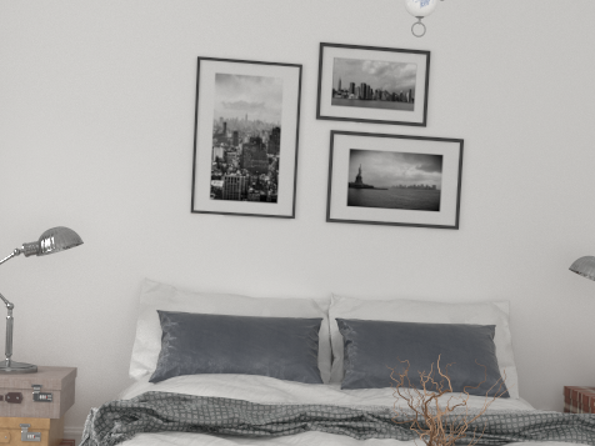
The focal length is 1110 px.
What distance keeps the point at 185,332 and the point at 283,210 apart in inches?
37.8

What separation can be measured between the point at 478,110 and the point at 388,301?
1.17 metres

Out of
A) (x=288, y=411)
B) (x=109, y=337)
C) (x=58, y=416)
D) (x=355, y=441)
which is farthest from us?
(x=109, y=337)

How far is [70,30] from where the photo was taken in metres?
5.88

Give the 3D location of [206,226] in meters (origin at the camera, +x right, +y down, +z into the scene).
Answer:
(-0.47, 0.02, 5.90)

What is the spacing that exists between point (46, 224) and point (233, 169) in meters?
1.00

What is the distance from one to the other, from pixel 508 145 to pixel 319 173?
1.04 m

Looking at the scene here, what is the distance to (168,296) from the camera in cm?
568

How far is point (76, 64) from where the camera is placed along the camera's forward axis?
5.88m

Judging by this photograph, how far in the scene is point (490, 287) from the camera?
5.98m

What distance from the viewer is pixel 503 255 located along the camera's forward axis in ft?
19.7

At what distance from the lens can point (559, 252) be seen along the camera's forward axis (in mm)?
6012

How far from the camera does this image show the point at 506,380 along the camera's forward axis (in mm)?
5549

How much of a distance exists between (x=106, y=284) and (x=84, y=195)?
472 millimetres

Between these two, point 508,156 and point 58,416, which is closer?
point 58,416

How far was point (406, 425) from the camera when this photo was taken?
411 cm

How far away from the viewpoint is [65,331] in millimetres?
5842

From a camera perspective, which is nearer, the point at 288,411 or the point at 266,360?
the point at 288,411

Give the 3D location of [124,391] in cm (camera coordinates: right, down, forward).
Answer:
(-87, 85, 560)

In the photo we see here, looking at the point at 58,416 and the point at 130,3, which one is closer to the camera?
the point at 58,416

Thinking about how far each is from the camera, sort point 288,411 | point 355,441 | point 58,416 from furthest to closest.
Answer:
point 58,416 → point 288,411 → point 355,441

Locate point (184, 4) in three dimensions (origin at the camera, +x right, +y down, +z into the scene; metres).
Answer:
(-0.58, -1.12, 5.92)

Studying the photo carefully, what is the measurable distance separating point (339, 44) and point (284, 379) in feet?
6.07
